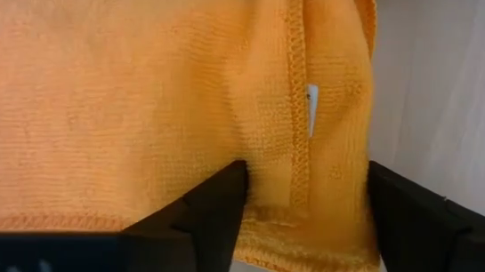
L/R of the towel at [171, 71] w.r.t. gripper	Left
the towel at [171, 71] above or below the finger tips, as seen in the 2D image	Above
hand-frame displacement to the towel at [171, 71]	Left 4.7 cm; up 4.0 cm; forward 0.6 cm
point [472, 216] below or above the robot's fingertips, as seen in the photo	Below
